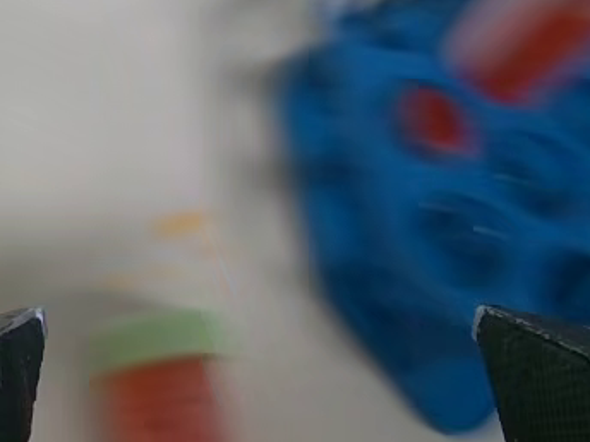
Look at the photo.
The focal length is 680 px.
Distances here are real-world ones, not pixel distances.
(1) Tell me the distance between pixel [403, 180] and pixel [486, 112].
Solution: 1.6 inches
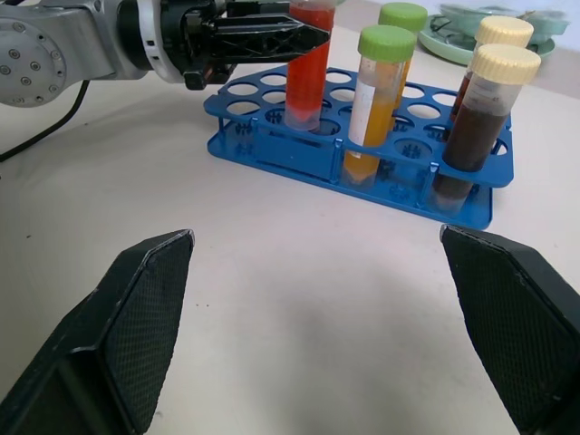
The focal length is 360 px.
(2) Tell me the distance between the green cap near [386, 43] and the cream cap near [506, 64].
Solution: 2.6 inches
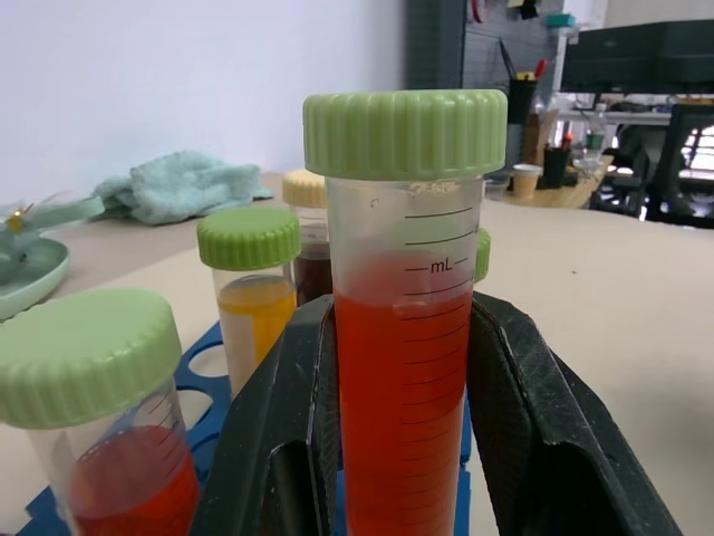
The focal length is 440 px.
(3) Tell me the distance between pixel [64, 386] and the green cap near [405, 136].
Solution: 3.0 inches
